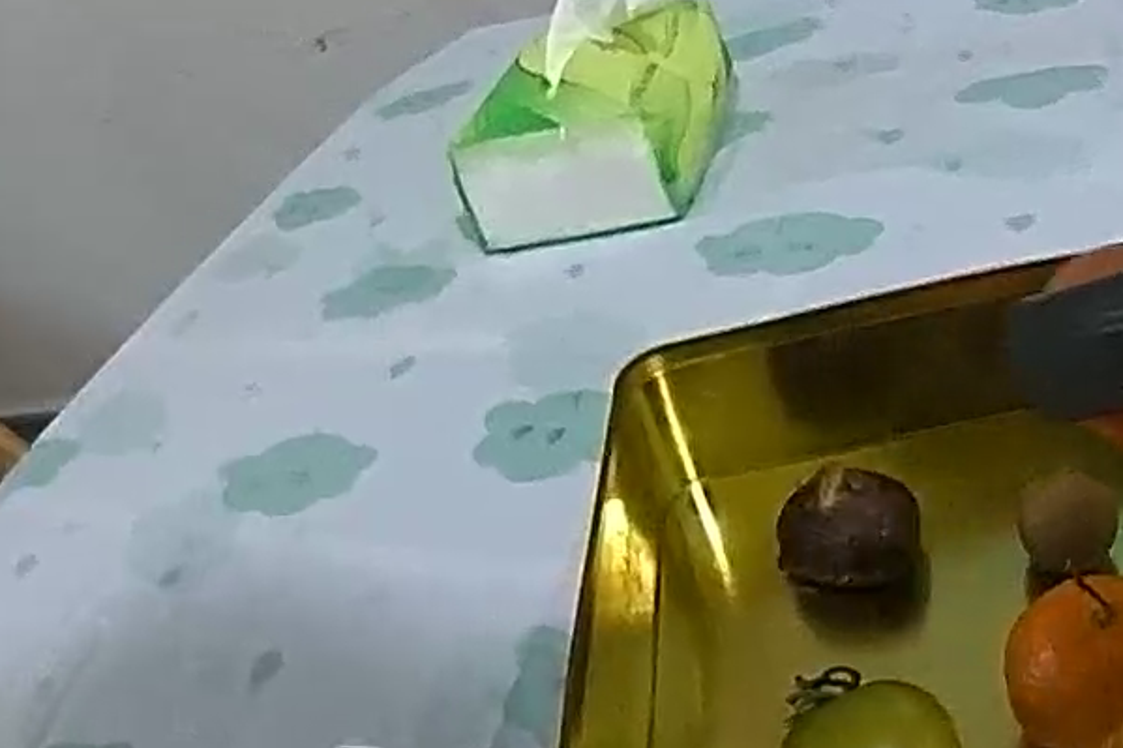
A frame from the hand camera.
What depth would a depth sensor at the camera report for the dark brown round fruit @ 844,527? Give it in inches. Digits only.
11
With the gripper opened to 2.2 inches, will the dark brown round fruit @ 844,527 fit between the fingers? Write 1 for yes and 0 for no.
1
